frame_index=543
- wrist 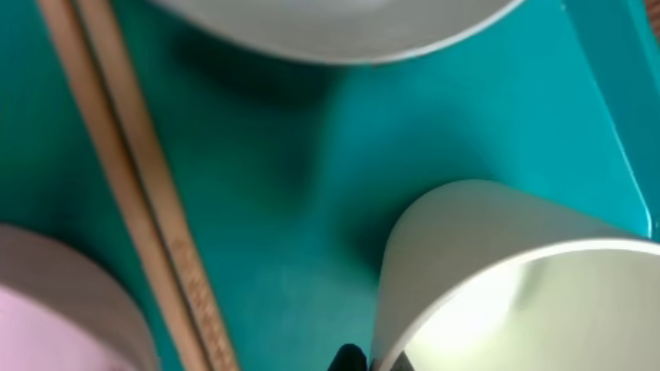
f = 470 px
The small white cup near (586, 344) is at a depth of 12.5 cm.
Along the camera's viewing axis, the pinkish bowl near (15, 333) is 13.8 cm out.
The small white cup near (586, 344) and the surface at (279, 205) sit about 9.9 cm from each other.
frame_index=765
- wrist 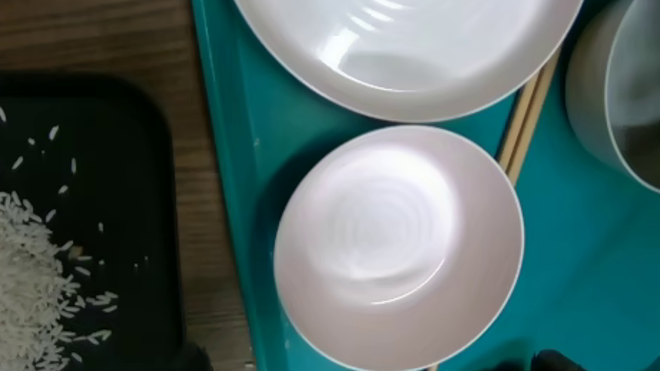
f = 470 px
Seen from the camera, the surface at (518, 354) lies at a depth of 28.9 cm.
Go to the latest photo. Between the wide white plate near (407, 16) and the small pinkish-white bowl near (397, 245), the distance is 11.8 cm.
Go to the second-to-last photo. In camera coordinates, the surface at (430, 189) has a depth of 15.6 cm.
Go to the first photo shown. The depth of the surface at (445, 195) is 14.2 cm.
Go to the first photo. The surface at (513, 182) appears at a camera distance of 16.1 cm.
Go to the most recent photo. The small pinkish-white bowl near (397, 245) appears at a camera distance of 25.0 cm.
